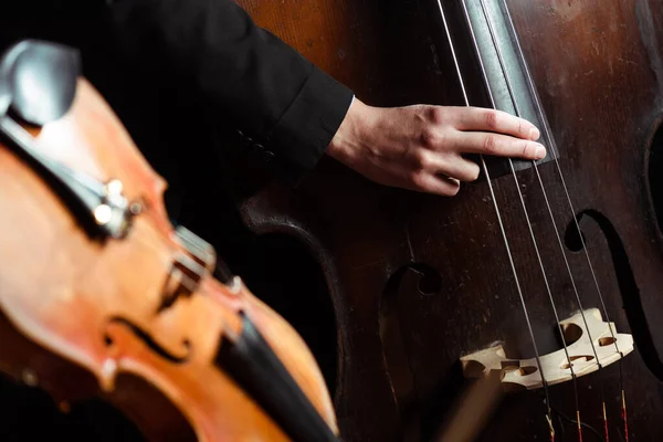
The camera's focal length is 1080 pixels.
estimated depth of the suit jacket cuff (mm): 986
